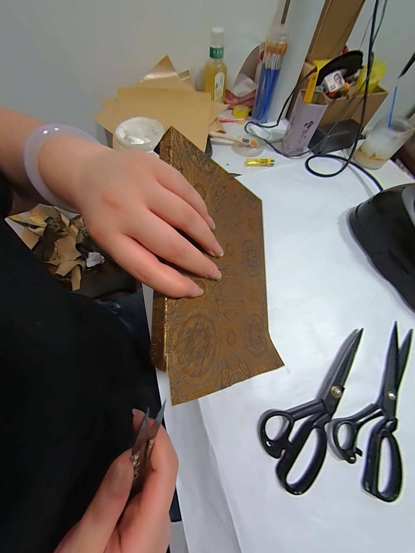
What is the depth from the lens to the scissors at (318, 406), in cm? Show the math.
Edges: (351, 332), (302, 494)
True span across the line of sight: about 24.8 cm
Apparent span = sqrt((351 - 302)^2 + (494 - 332)^2) = 169 px
Focal length: about 180 px
Distance = focal length * true span / apparent span = 180 * 24.8 / 169 = 26.4 cm
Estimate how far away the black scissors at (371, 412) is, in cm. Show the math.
Edges: (395, 322), (383, 500)
True span across the line of sight: about 26.8 cm
Apparent span = sqrt((395 - 383)^2 + (500 - 322)^2) = 178 px
Distance = focal length * true span / apparent span = 180 * 26.8 / 178 = 27.1 cm
